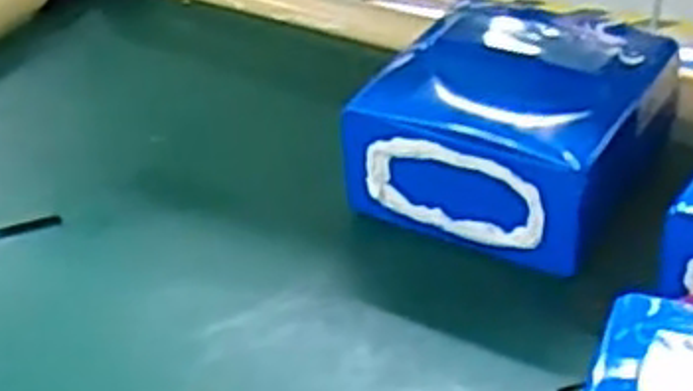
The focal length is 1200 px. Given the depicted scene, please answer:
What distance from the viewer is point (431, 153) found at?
0.639 meters

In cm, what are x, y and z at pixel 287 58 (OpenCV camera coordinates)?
(-3.9, -9.0, 79.1)

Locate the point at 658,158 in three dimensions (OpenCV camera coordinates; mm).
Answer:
(175, -20, 686)

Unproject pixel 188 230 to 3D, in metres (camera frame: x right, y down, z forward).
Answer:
(-0.093, 0.020, 0.699)

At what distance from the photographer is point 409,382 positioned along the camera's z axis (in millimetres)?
588

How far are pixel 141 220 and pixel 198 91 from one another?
109 millimetres

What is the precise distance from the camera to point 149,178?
730 millimetres

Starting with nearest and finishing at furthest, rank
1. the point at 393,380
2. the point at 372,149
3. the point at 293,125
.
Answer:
1. the point at 393,380
2. the point at 372,149
3. the point at 293,125

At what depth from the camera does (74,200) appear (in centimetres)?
72.2

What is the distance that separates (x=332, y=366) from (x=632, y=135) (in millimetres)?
200

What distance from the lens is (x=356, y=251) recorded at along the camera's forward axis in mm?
676

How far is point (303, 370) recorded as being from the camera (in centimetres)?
59.8

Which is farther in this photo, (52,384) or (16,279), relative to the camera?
(16,279)

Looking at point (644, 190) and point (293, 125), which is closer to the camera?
point (644, 190)

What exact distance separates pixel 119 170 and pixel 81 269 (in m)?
0.081

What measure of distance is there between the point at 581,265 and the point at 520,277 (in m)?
0.032

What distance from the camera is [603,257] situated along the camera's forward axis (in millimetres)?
639

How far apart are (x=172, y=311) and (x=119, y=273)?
0.165 ft

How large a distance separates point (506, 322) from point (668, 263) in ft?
0.279

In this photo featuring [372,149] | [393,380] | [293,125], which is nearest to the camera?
[393,380]

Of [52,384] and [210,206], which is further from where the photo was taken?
[210,206]

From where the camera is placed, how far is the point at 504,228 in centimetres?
63.2

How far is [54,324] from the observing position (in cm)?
64.7
